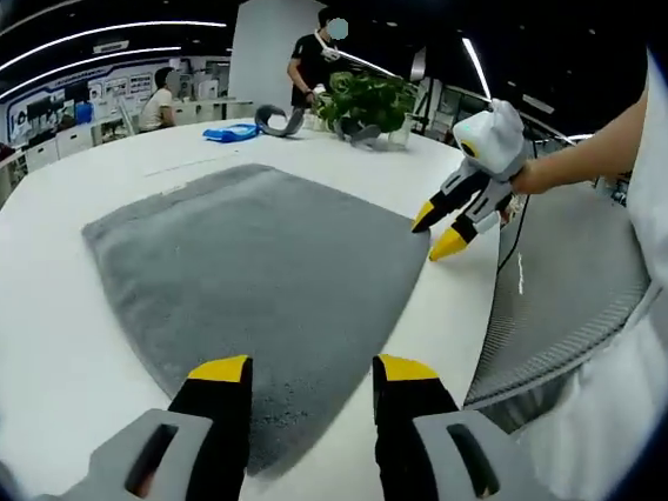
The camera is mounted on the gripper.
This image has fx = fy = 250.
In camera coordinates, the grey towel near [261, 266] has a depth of 23 cm.
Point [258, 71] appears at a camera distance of 266 cm.
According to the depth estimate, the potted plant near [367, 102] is 76 cm from the camera.
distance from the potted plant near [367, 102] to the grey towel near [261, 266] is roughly 78 cm
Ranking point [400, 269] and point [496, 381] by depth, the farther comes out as point [400, 269].
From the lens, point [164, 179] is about 36 cm away.
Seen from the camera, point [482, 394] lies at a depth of 14 cm.
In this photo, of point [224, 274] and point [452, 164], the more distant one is point [452, 164].
